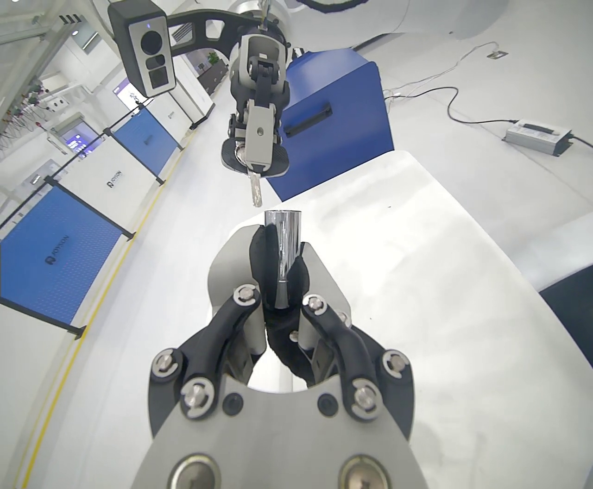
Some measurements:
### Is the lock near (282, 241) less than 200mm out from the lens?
yes

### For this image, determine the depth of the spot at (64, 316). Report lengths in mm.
~2222mm

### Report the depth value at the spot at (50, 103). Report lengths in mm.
~3721mm

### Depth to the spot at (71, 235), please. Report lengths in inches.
~99.0in

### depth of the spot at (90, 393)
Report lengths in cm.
~160.7cm

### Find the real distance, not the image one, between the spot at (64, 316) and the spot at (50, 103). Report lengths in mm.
~4298mm

